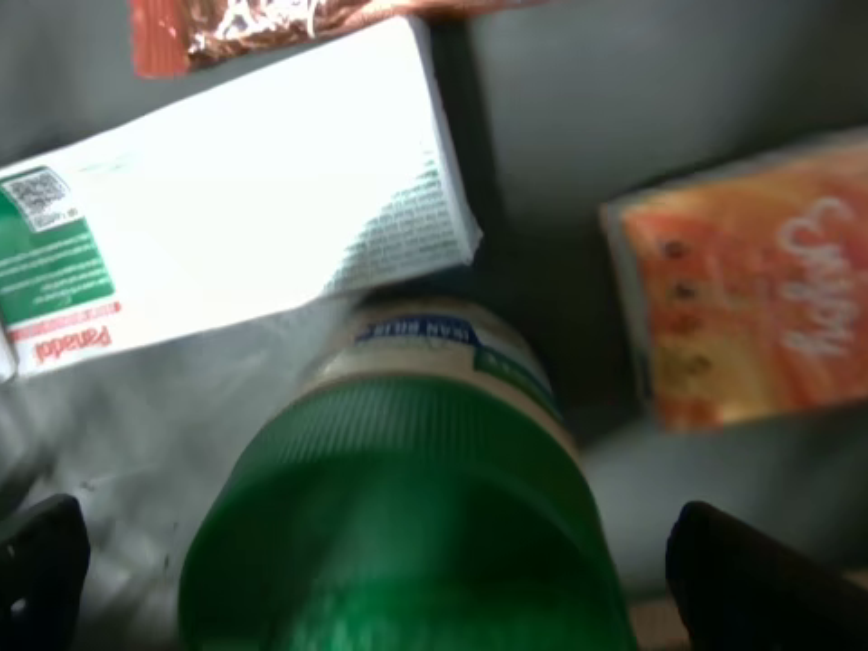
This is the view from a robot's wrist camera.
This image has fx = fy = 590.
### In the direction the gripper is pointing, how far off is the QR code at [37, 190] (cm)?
Approx. 6.1 centimetres.

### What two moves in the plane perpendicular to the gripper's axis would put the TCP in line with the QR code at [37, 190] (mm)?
The gripper should go 77 millimetres left and 42 millimetres up.

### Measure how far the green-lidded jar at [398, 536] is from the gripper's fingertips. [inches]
Distance is 1.0 inches.

